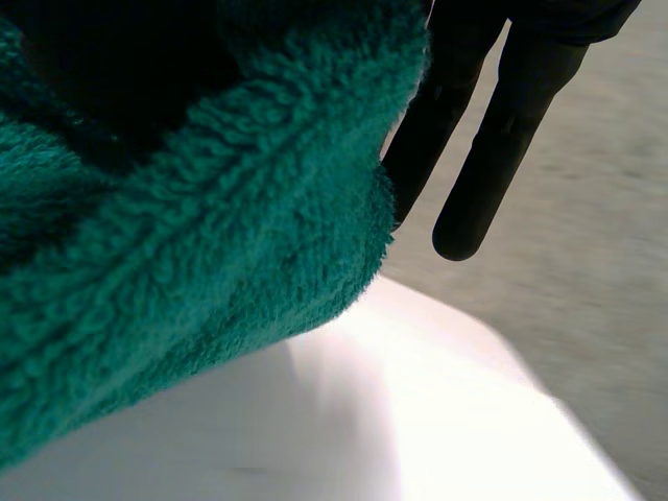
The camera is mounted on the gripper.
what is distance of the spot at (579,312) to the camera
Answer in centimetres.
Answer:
53.4 centimetres.
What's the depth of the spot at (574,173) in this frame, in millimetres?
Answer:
496 millimetres.
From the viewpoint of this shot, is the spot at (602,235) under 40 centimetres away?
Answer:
No.
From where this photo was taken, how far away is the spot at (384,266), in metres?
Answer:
0.536 metres.
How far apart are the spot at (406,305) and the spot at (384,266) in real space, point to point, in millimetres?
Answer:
92 millimetres.
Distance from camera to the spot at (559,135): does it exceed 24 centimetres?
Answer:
Yes.
